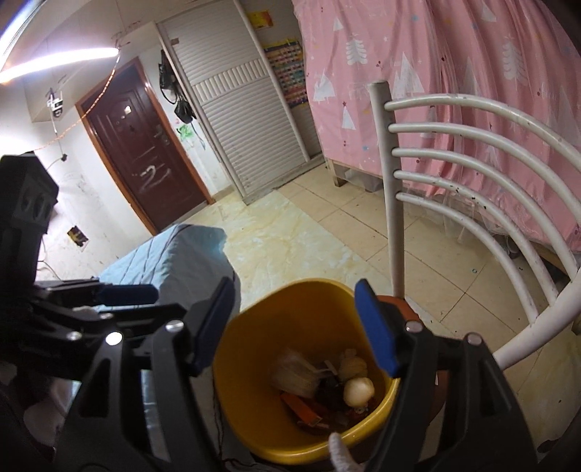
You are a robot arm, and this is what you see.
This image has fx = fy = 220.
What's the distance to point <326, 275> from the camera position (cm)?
113.1 cm

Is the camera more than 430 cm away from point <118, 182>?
No

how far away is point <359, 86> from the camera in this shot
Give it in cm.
99.3 cm

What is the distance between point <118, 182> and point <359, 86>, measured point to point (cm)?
254.1 cm

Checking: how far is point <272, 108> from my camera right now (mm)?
1807 mm

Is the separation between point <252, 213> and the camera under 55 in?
No

